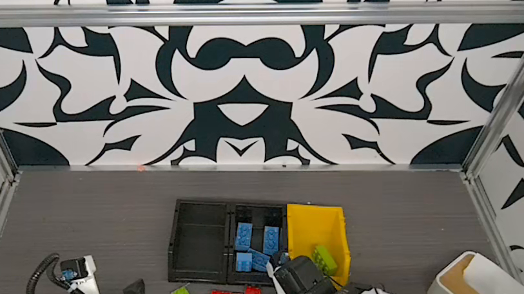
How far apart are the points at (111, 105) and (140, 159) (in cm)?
17.2
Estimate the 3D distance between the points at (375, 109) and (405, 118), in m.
0.10
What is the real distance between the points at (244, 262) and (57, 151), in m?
0.59
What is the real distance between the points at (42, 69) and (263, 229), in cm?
60.2
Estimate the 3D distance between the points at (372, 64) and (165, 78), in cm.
45.5
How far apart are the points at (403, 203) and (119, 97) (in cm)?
73.1
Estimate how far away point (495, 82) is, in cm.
110.5
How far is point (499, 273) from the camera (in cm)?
95.5
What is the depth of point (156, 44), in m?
1.02
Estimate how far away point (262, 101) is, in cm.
113.7
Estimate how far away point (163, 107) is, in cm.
115.2
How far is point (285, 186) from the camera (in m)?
1.25
